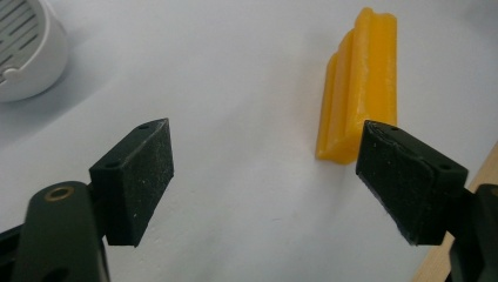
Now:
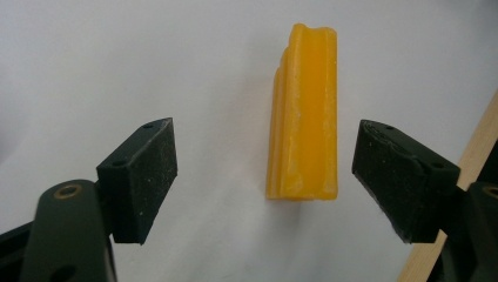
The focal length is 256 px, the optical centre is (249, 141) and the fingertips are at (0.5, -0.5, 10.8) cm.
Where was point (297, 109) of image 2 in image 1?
[365, 66]
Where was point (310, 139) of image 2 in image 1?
[376, 89]
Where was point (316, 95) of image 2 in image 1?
[380, 59]
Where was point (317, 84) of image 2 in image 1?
[381, 52]
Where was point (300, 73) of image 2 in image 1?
[368, 42]
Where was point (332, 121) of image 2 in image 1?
[393, 80]
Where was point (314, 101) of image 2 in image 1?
[378, 63]
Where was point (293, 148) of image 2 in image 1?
[361, 93]
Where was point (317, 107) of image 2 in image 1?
[381, 68]
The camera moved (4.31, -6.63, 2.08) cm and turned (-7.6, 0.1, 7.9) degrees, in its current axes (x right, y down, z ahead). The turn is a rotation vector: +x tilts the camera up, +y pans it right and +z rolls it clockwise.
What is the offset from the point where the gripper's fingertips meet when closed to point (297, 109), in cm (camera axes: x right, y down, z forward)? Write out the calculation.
Match in image 1: (365, 66)
Lens distortion: small
Without the rotation = (365, 66) rotated by (7.6, -0.1, -7.9) degrees = (356, 11)
Parallax in y = 11 − 109 = -98 px
Pixels from centre = 11 − 141 = -130 px
Depth = (focal length × move down − pixels from centre × move ahead) ÷ parallax = (256 × (-6.63) − (-130) × 2.08) ÷ (-98) = (-1697.28 − (-270.4)) ÷ (-98) = -1426.88 ÷ (-98) = 14.6 cm
Right of the camera = (x − centre x) × depth ÷ focal length = (297 − 249) × 14.6 ÷ 256 = 2.7 cm
Down from the camera = (y − centre y) × depth ÷ focal length = (109 − 141) × 14.6 ÷ 256 = -1.8 cm
From the fingertips = (right, down, depth) − fingertips = (2.7, -1.8, 14.6) − (0.5, -0.5, 10.8) = (2.2, -1.3, 3.8) cm
Between the fingers? no
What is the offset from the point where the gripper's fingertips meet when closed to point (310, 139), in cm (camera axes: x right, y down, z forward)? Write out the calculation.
Match in image 1: (376, 89)
Lens distortion: small
Without the rotation = (376, 89) rotated by (7.6, -0.1, -7.9) degrees = (370, 35)
Parallax in y = 35 − 139 = -104 px
Pixels from centre = 35 − 141 = -106 px
Depth = (focal length × move down − pixels from centre × move ahead) ÷ parallax = (256 × (-6.63) − (-106) × 2.08) ÷ (-104) = (-1697.28 − (-220.48)) ÷ (-104) = -1476.8 ÷ (-104) = 14.2 cm
Right of the camera = (x − centre x) × depth ÷ focal length = (310 − 249) × 14.2 ÷ 256 = 3.4 cm
Down from the camera = (y − centre y) × depth ÷ focal length = (139 − 141) × 14.2 ÷ 256 = -0.1 cm
From the fingertips = (right, down, depth) − fingertips = (3.4, -0.1, 14.2) − (0.5, -0.5, 10.8) = (2.9, 0.4, 3.4) cm
Between the fingers? no
